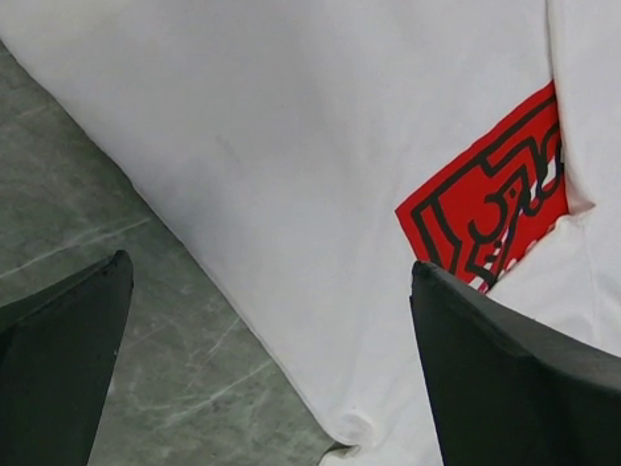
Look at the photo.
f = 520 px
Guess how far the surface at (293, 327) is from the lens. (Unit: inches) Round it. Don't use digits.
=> Thirteen inches.
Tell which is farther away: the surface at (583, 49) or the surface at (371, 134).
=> The surface at (583, 49).
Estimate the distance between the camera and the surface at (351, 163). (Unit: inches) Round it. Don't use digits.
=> Twelve inches.
